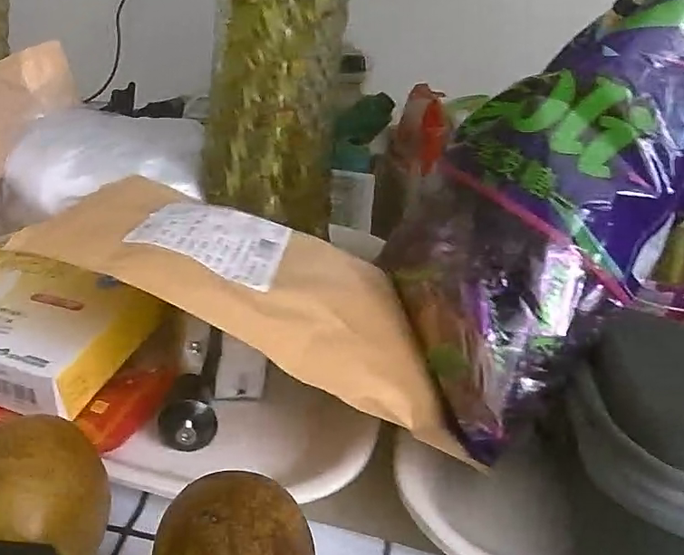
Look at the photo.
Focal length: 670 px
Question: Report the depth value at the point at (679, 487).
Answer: ~0.187 meters

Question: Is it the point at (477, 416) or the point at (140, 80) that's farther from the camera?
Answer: the point at (140, 80)

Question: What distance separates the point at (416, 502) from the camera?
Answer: ~0.240 meters

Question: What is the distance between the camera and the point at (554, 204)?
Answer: ~0.257 meters

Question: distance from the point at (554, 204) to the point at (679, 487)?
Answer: ~0.116 meters

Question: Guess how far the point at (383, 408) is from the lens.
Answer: ~0.241 meters

